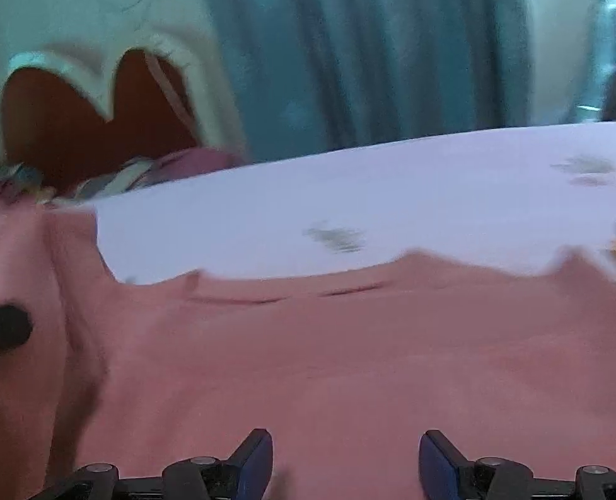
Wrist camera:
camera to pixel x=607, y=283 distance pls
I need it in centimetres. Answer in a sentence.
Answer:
Seen from the camera, pixel x=607, y=283 lies at a depth of 22.7 centimetres.
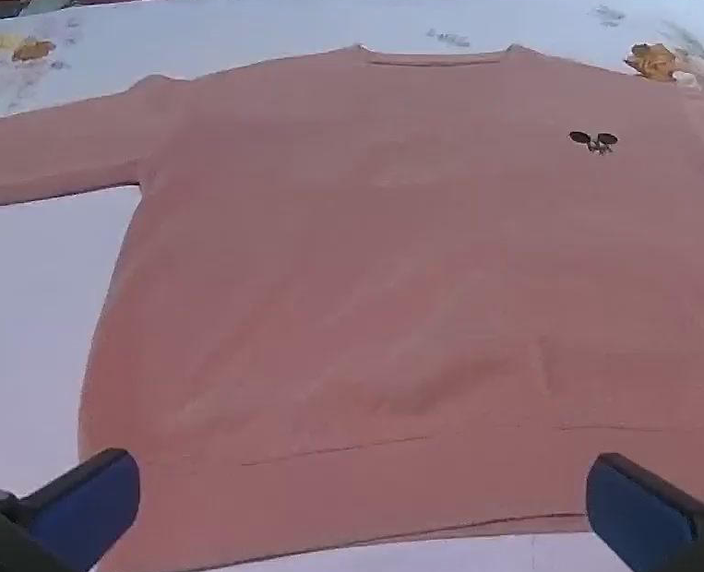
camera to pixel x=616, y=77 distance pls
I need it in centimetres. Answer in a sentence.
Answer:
Seen from the camera, pixel x=616, y=77 lies at a depth of 66.8 centimetres.
